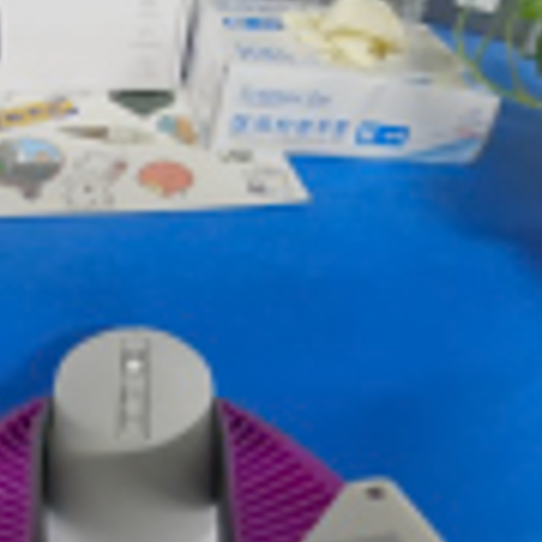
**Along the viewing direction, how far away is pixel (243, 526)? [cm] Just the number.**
10.0

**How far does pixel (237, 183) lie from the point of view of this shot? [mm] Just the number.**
313

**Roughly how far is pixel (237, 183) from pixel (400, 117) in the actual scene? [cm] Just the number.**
12.8

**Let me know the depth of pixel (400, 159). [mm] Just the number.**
379

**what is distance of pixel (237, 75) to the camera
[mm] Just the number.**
292

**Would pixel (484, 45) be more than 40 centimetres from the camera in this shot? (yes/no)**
Yes.

